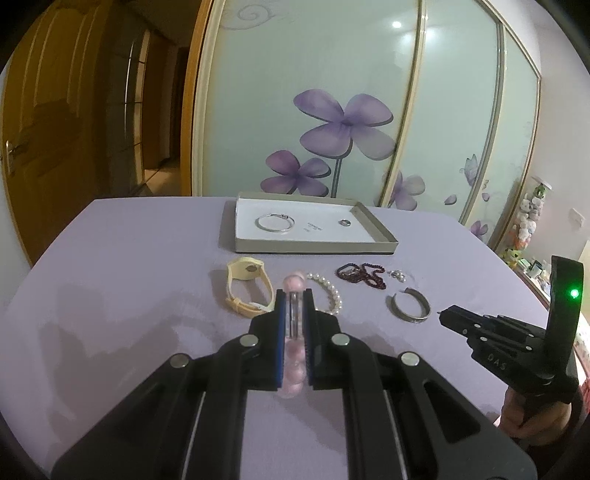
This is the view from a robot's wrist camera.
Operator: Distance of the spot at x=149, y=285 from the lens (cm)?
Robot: I'd estimate 25.4 centimetres.
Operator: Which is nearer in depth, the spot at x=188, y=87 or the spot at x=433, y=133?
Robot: The closer one is the spot at x=188, y=87.
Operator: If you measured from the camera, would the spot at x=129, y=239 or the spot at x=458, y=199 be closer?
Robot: It's the spot at x=129, y=239.
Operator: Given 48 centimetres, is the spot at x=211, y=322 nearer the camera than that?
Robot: Yes.
